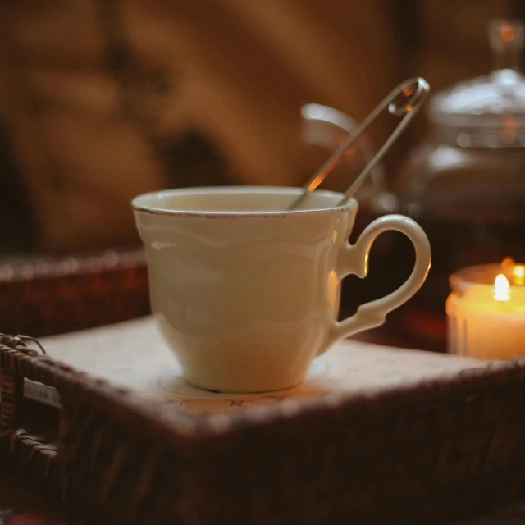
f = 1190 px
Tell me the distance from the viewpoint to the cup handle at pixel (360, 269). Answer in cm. ~47.6 centimetres
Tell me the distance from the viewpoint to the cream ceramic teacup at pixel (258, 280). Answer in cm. ~44.8 centimetres
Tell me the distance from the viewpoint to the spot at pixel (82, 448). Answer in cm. ~40.0 centimetres
